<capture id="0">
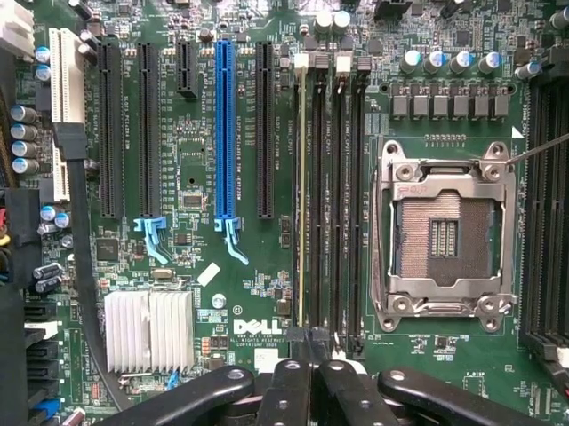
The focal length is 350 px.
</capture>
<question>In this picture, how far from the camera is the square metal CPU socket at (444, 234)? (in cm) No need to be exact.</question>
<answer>19 cm</answer>
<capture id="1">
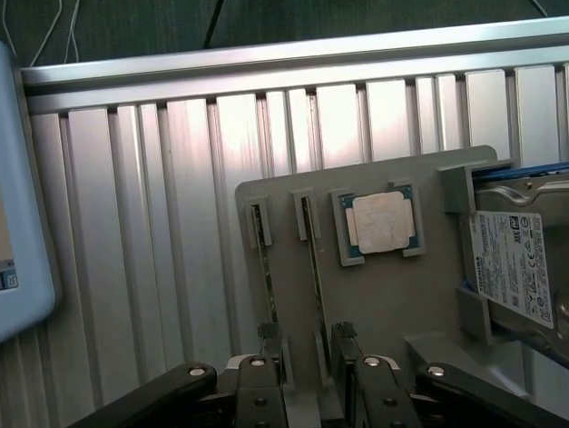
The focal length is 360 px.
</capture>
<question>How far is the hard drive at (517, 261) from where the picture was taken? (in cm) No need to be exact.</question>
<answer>21 cm</answer>
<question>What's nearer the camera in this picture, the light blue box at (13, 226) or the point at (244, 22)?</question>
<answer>the light blue box at (13, 226)</answer>
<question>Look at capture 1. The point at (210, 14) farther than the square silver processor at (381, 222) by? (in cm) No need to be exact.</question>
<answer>83 cm</answer>
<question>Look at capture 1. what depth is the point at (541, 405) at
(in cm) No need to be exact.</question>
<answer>29 cm</answer>
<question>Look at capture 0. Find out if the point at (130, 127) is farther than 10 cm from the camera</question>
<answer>yes</answer>
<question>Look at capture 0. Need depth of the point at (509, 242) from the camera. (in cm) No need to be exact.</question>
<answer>19 cm</answer>
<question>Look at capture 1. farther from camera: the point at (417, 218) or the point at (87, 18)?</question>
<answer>the point at (87, 18)</answer>
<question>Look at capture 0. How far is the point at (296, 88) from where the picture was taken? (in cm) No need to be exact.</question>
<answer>18 cm</answer>
